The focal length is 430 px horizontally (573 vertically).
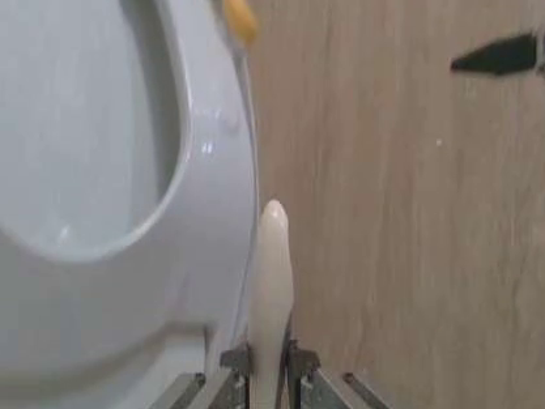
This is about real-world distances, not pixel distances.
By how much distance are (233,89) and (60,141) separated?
0.173m

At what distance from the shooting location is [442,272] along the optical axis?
24.64 inches

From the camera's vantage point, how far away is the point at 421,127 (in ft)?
2.237

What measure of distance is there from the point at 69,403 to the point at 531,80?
0.628m

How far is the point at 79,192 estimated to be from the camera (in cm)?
36.5

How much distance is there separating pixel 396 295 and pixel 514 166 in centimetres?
21.2

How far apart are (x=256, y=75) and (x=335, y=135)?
24.3 cm

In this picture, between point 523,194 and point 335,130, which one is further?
point 335,130

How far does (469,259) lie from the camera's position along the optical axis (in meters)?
0.605

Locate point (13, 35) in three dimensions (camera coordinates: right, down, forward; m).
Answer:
(-0.222, -0.108, 0.355)

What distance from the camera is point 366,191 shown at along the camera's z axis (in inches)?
28.49

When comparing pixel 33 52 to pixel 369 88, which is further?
pixel 369 88

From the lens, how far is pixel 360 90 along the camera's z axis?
0.763 metres

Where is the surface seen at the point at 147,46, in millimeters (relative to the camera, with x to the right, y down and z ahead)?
(-128, -120, 431)

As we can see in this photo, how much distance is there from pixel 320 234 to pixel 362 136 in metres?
0.147

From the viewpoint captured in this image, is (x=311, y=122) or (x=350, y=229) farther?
(x=311, y=122)

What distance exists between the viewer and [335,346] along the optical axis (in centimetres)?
71.1

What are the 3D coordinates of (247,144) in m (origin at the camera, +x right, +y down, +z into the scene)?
(-0.026, -0.046, 0.436)

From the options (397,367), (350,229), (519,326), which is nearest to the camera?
(519,326)

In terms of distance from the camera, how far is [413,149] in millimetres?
684

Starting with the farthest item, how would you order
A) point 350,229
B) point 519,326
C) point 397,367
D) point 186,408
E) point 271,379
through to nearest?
point 350,229, point 397,367, point 519,326, point 271,379, point 186,408

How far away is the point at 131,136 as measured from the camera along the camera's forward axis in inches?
16.14

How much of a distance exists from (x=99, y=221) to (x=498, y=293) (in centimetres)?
50.8
